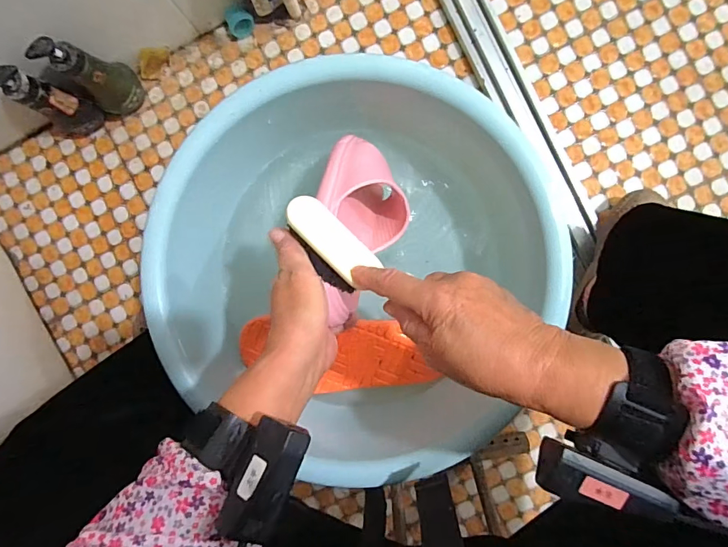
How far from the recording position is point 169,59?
71.9 centimetres

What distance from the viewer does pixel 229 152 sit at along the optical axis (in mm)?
476

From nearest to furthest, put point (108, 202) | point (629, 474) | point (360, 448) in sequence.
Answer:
1. point (629, 474)
2. point (360, 448)
3. point (108, 202)

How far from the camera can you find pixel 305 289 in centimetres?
32.8

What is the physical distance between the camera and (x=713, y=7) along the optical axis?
2.165ft

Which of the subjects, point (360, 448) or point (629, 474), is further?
point (360, 448)

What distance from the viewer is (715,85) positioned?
0.67 meters

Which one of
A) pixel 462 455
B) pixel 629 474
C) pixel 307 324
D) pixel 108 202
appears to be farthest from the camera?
pixel 108 202

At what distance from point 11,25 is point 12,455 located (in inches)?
21.42

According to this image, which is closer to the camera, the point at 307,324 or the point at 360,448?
the point at 307,324

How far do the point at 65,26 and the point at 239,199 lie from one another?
35.9 centimetres

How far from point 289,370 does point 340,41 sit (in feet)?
1.97

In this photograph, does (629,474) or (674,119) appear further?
(674,119)

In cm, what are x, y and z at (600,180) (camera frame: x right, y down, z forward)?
(38.3, -15.1, 69.5)

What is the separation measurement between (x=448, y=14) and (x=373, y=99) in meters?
0.31

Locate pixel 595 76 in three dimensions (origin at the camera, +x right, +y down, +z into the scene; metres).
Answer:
(0.368, -0.313, 0.682)

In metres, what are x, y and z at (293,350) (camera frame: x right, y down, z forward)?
(-0.051, 0.056, 0.312)

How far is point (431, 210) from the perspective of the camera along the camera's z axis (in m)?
0.57

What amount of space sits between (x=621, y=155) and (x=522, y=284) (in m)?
0.35

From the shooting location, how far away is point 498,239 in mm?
530

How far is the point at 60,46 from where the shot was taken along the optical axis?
0.56 meters

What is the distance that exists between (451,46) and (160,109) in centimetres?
49.9

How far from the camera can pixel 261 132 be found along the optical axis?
0.48 metres
